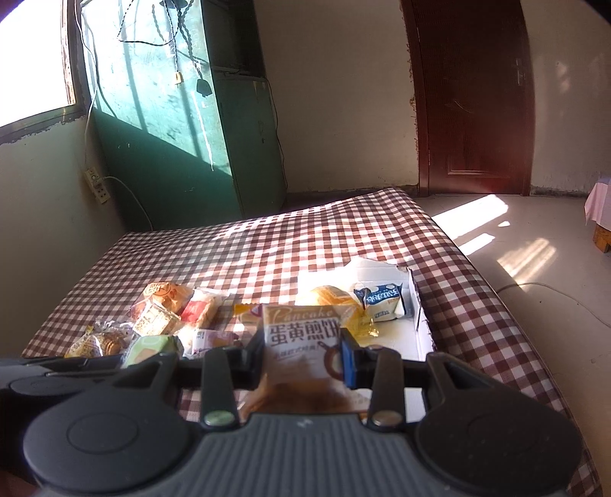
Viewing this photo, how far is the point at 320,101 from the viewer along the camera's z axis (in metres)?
1.439

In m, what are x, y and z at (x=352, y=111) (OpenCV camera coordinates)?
(0.272, -0.909, 1.461)

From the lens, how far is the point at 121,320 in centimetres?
41.1

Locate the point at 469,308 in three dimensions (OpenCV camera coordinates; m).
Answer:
(0.214, 0.053, 0.326)

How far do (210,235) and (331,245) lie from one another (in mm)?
308

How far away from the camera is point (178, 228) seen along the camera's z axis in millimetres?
1077

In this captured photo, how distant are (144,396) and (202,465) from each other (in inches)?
1.12

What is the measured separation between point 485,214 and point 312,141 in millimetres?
1123

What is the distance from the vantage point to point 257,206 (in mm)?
1180

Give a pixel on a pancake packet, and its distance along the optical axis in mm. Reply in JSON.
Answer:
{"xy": [302, 337], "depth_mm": 123}

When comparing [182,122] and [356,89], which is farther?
[356,89]

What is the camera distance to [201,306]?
1.276 ft

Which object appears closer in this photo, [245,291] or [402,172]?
[245,291]

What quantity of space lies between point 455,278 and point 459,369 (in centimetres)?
35.0

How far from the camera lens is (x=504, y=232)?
1.250m

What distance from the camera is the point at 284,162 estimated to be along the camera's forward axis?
1659 mm

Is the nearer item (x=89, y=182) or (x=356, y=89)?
(x=89, y=182)

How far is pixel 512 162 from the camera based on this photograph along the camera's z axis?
58.50 inches
